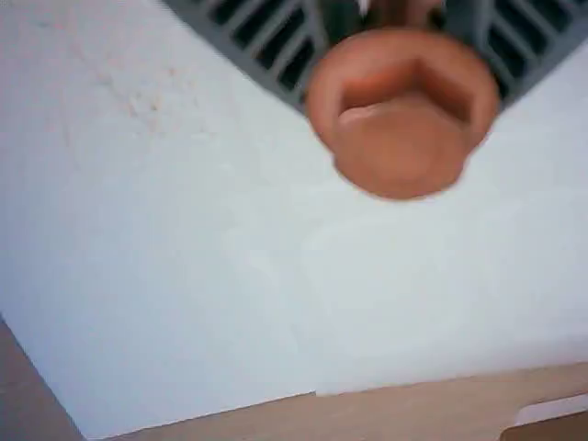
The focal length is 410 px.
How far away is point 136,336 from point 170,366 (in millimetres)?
27

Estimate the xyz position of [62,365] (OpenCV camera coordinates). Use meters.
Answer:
(-0.129, 0.081, 0.232)

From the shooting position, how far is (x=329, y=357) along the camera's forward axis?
0.264m

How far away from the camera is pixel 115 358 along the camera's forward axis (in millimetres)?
241

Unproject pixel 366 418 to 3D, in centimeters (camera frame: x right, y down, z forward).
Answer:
(4.4, 12.1, 25.5)

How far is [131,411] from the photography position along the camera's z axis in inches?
9.05

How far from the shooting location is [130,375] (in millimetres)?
240

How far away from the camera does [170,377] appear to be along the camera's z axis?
243mm

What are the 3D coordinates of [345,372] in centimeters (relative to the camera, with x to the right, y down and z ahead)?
(3.3, 9.6, 26.4)

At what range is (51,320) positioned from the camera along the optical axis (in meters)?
0.238

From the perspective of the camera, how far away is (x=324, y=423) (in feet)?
0.818

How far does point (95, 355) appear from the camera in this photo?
0.239 meters

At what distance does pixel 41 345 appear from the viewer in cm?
23.2

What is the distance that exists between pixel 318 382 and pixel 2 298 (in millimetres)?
190
